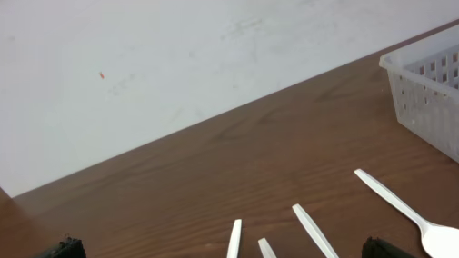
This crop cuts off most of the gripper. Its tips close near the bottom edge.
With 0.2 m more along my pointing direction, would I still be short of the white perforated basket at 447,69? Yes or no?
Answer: yes
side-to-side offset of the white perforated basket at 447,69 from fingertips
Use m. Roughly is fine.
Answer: From here, 0.27 m to the right.
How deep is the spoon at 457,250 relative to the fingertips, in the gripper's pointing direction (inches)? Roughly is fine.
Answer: Estimated 4 in.
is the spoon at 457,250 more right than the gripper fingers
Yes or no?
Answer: yes
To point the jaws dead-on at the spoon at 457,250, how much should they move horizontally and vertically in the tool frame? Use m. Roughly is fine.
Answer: Shift 0.18 m to the right and 0.09 m down.
